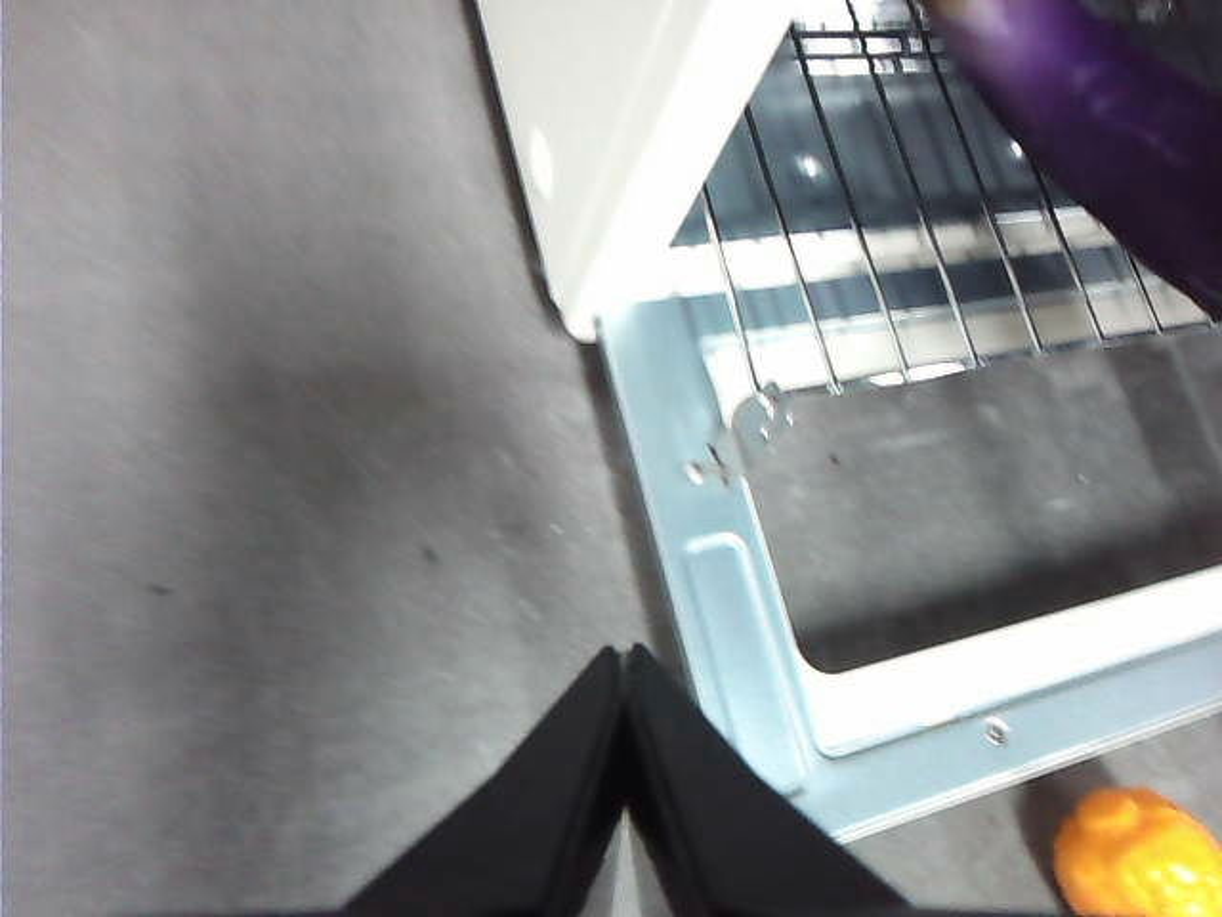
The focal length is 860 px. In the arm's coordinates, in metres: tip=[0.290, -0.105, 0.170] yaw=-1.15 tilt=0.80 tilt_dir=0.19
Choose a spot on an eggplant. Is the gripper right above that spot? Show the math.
Eggplant: at (1117, 115)
Where the gripper would land: (511, 759)
Error right in the picture ≈ 0.159 m
Error up in the picture ≈ 0.176 m
Picture right, in the arm's axes = (cos(yaw), sin(yaw)) = (cos(-1.15), sin(-1.15)) = (0.408, -0.913)
Picture up, in the arm's axes = (-sin(yaw), cos(yaw)) = (0.913, 0.408)
Move = error right × picture right + error up × picture up = 0.159 × (0.408, -0.913) + 0.176 × (0.913, 0.408) = (0.226, -0.073) m
Target = tip + move = (0.290, -0.105) + (0.226, -0.073) = (0.516, -0.178) m
Distance to move = √(0.226² + (-0.073)²) = 0.237 m
Lined up (within 0.02 m)? 0.237 ≥ 0.02, so no
